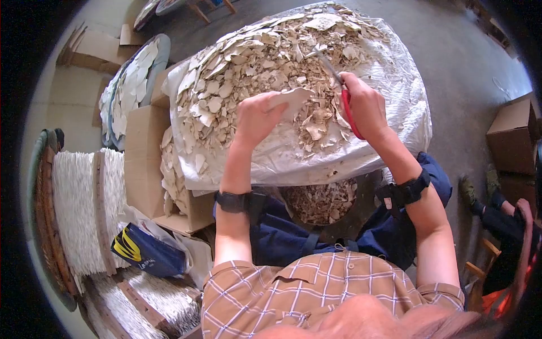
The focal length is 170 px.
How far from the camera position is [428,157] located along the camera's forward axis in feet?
1.031

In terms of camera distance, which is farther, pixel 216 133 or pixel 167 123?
pixel 167 123

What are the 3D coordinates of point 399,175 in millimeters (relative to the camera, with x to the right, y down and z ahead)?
(184, -7, 231)

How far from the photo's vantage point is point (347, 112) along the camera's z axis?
23.9 centimetres

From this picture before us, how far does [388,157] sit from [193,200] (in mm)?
626

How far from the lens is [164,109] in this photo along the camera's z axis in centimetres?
75.3

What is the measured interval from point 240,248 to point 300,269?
119 mm

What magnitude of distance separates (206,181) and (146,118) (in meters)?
0.566

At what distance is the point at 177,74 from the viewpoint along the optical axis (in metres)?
0.553

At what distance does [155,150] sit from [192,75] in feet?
1.500

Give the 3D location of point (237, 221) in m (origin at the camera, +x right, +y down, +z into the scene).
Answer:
(-0.086, 0.078, 0.311)

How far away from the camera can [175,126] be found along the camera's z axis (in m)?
0.571

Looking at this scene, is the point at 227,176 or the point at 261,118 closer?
the point at 261,118

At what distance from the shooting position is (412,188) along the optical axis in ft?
0.719

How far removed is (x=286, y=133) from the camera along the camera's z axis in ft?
1.493

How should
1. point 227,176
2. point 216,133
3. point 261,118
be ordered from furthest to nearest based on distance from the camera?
point 216,133 → point 227,176 → point 261,118

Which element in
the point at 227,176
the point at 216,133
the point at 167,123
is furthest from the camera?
the point at 167,123

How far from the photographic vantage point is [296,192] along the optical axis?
703 mm

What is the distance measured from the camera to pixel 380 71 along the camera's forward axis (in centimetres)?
35.9

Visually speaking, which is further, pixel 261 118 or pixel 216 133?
pixel 216 133

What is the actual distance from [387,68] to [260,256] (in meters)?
0.596

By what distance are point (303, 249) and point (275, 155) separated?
26.0 cm

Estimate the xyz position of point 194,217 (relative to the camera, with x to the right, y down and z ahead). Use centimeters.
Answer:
(-34.2, 14.5, 59.6)
